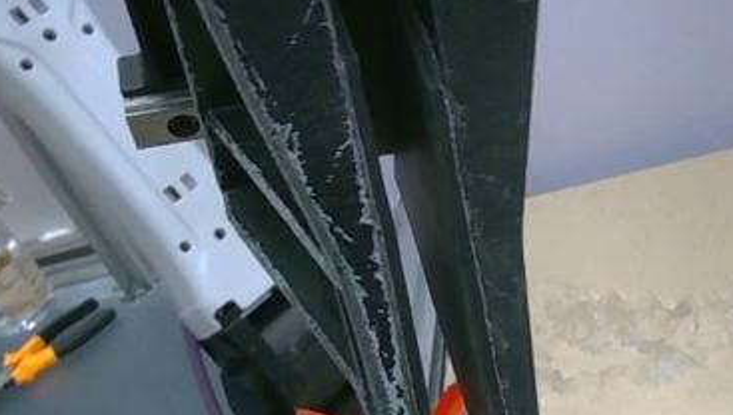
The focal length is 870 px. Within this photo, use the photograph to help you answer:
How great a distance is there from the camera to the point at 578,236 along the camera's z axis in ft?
2.173

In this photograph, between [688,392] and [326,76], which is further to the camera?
[688,392]

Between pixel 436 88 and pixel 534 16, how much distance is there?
0.017 m

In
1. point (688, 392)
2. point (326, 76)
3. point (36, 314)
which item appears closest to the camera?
point (326, 76)

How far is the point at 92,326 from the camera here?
800 mm

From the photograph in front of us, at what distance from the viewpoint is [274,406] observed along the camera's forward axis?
45.8 cm

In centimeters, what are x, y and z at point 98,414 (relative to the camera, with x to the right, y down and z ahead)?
(-20.5, 16.1, 69.5)

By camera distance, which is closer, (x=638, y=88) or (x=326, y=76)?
(x=326, y=76)

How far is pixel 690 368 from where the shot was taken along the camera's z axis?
50.7 centimetres

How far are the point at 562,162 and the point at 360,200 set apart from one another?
0.635m

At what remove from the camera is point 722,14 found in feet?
2.131

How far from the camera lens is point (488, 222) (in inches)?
4.90

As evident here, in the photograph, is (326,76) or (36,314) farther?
(36,314)

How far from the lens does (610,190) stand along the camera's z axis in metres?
0.697

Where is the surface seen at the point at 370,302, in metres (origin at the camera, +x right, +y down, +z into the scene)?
(0.001, 0.013, 0.123)

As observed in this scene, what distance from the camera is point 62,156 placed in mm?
462

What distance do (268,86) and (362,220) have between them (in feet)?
0.070

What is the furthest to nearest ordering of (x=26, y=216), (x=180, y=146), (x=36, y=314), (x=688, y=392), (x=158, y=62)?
(x=26, y=216) → (x=36, y=314) → (x=688, y=392) → (x=180, y=146) → (x=158, y=62)

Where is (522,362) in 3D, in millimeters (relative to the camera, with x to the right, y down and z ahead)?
(23, 23, 127)

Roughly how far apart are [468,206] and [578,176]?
2.110 ft

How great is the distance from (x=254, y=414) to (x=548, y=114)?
0.376 m

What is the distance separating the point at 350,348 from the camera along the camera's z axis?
15.1 centimetres
